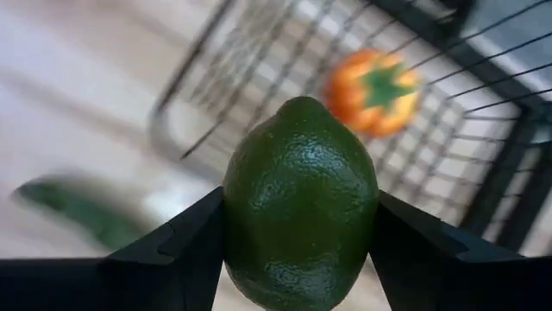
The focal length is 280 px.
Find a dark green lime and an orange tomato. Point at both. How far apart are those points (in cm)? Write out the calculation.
Dark green lime: pixel (300, 203), depth ≈ 8.2 cm
Orange tomato: pixel (372, 92), depth ≈ 23.2 cm
Gap across the image ≈ 9.8 cm
Depth gap = 23.2 - 8.2 = 15.0 cm
Distance = sqrt(gap across the image^2 + depth gap^2) = sqrt(9.8^2 + 15.0^2) = 17.9 cm
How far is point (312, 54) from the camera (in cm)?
28.5
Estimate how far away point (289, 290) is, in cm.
8.5
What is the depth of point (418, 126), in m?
0.309
